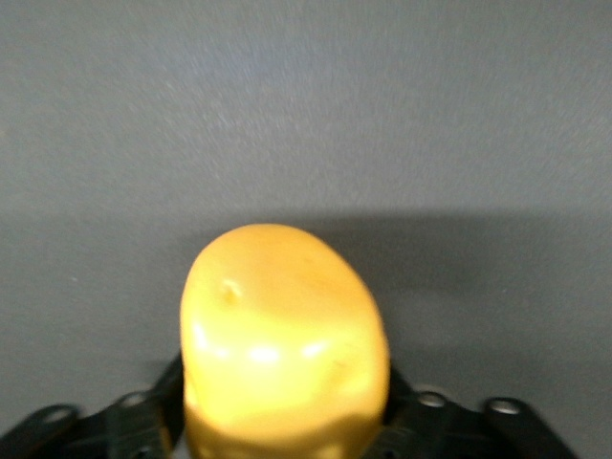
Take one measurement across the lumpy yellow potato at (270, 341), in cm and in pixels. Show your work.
Actual size ≈ 6.1 cm
Endpoints: (181, 341), (386, 341)
Apparent size = 386 - 181 = 205 px
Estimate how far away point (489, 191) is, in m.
0.134
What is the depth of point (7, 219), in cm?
14.4
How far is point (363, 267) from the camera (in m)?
0.139
